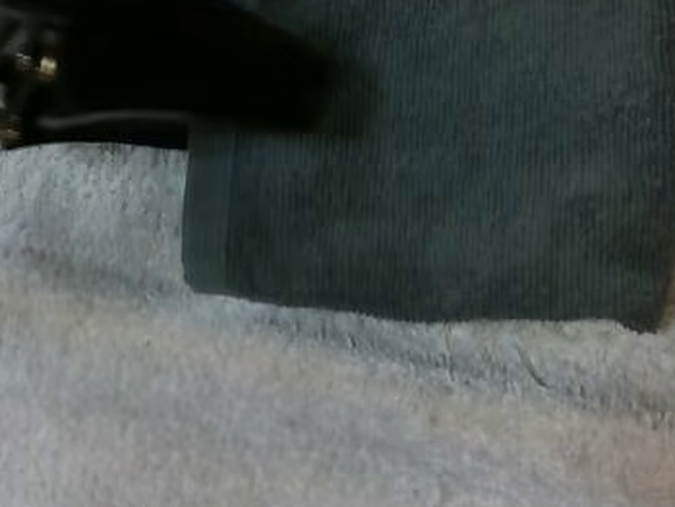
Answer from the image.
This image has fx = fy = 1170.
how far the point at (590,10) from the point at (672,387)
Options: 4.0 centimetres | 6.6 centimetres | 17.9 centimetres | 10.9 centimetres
10.9 centimetres
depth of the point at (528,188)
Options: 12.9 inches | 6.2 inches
12.9 inches
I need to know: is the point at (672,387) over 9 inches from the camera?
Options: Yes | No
Yes
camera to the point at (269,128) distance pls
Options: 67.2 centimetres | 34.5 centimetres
34.5 centimetres
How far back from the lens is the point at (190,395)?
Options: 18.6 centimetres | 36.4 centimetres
36.4 centimetres
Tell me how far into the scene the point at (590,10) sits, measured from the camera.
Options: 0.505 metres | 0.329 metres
0.329 metres
